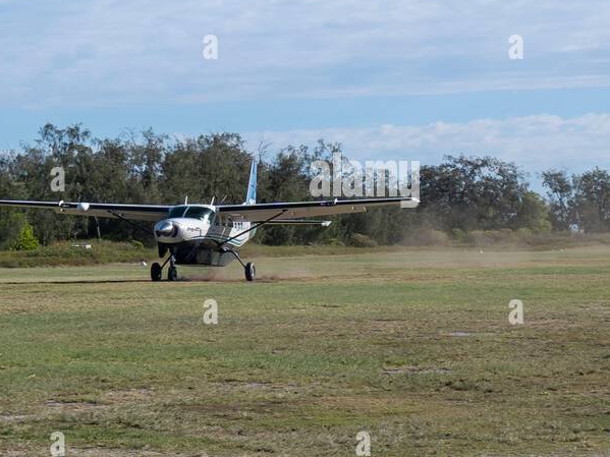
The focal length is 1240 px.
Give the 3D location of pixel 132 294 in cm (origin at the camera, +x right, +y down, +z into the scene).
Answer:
(-525, 203, 3811)

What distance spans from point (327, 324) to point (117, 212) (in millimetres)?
27239

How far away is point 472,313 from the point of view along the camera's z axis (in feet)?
96.5

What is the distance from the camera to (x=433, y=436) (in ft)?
44.1

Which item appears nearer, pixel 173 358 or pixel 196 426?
pixel 196 426

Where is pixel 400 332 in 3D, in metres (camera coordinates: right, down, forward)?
(1.94, 2.10, 24.97)

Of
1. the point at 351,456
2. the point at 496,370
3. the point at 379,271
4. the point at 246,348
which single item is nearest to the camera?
the point at 351,456

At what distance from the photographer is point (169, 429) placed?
14.1 m

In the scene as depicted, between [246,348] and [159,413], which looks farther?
[246,348]

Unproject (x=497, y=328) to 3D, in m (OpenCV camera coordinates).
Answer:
(3.99, 2.07, 25.48)

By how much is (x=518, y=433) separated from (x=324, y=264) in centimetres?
5434

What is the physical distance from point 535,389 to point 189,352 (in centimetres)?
692

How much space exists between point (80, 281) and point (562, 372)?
32274mm

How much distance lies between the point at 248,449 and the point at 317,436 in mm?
999

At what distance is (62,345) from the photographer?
74.0 feet

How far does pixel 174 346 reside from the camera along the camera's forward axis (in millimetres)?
22484

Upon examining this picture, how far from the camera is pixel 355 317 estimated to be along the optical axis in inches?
1133

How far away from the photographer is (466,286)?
4234 cm

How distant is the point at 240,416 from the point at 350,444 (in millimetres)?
2307

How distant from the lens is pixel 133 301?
34.6m

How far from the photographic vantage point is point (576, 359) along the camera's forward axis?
20.0 metres

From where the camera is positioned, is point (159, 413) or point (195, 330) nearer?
point (159, 413)

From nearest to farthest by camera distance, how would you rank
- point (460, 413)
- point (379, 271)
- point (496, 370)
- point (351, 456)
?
point (351, 456)
point (460, 413)
point (496, 370)
point (379, 271)
